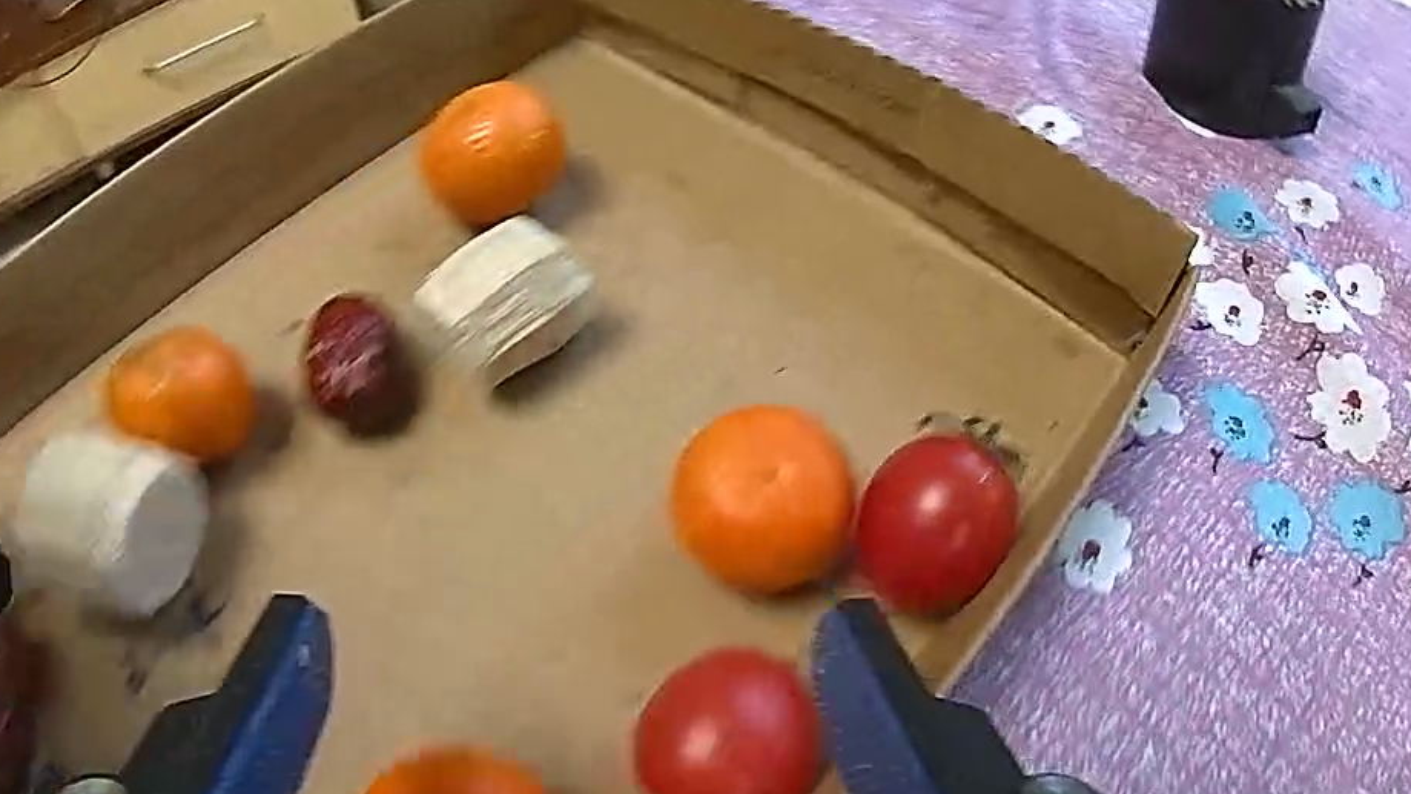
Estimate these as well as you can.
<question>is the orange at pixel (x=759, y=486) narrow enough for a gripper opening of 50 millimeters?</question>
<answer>yes</answer>
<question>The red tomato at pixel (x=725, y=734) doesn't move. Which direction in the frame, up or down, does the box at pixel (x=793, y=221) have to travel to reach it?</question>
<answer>down</answer>
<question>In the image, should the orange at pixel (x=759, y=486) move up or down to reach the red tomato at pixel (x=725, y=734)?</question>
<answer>down</answer>
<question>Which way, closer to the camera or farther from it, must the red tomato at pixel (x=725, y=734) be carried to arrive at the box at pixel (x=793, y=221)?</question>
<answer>farther</answer>
